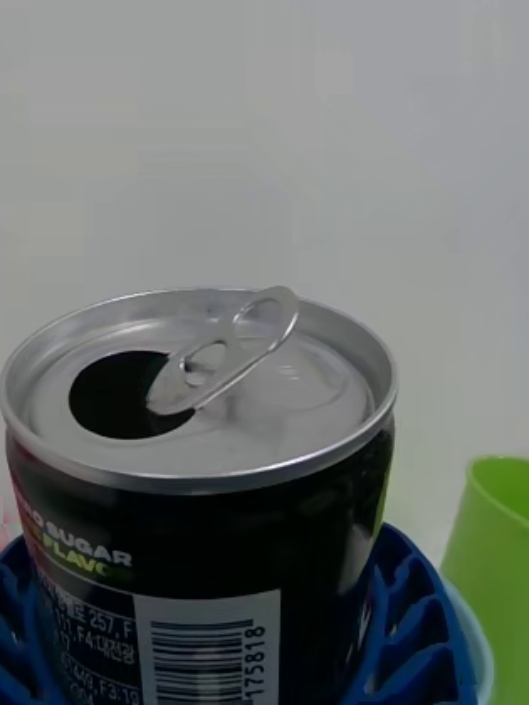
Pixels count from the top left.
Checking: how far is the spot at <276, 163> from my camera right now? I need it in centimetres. 45.2 centimetres
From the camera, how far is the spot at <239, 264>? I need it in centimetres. 46.1 centimetres
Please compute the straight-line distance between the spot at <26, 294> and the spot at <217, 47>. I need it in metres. 0.191 metres
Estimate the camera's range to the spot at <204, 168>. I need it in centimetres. 41.8 centimetres
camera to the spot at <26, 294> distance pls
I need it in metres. 0.373 metres
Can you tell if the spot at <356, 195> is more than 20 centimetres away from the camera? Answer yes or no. Yes
